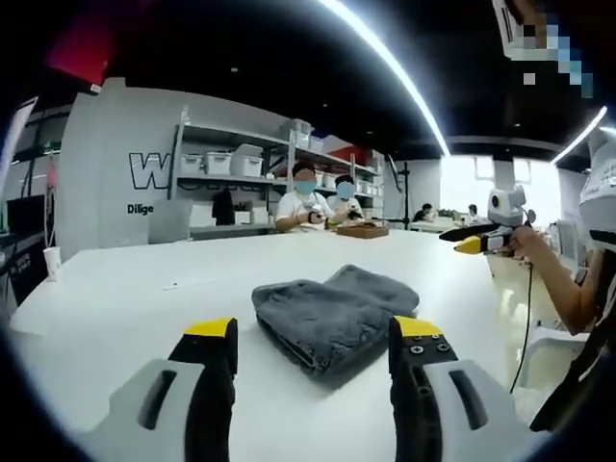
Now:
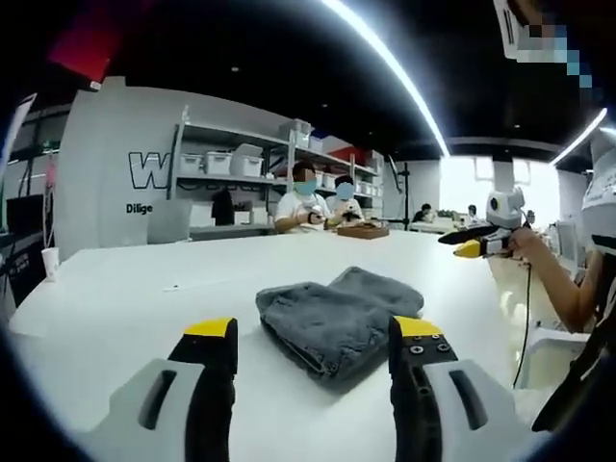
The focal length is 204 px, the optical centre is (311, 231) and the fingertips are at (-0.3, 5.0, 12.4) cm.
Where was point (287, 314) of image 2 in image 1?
[281, 310]
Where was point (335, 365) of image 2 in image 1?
[326, 359]
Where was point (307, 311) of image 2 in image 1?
[300, 307]
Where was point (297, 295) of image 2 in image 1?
[292, 291]
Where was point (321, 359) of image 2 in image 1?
[312, 353]
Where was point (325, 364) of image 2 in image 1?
[316, 358]
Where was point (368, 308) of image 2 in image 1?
[361, 305]
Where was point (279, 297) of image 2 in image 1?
[274, 294]
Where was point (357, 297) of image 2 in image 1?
[351, 295]
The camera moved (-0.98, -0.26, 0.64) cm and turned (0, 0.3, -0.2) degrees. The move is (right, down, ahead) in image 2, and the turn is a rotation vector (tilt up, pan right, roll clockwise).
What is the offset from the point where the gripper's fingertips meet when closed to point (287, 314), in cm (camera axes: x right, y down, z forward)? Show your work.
Match in image 1: (281, 310)
Lens distortion: small
Corrected for the turn = (281, 310) rotated by (0, -0.3, 0.2) degrees = (280, 310)
Parallax in x = 280 - 287 = -7 px, too small to triangulate
Estimated depth ≈ 24.2 cm
Right of the camera ≈ -3.0 cm
Down from the camera ≈ 10.6 cm
From the fingertips = (right, down, depth) - fingertips = (-3.0, 10.6, 24.2) - (-0.3, 5.0, 12.4) = (-2.7, 5.6, 11.8) cm
Between the fingers? no
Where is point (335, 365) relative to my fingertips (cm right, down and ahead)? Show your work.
Match in image 1: (326, 359)
Lens distortion: too large to triangulate
Estimated depth ≈ 15.9 cm
Right of the camera ≈ 2.2 cm
Down from the camera ≈ 12.5 cm
From the fingertips = (right, down, depth) - fingertips = (2.2, 12.5, 15.9) - (-0.3, 5.0, 12.4) = (2.5, 7.5, 3.5) cm
Between the fingers? no
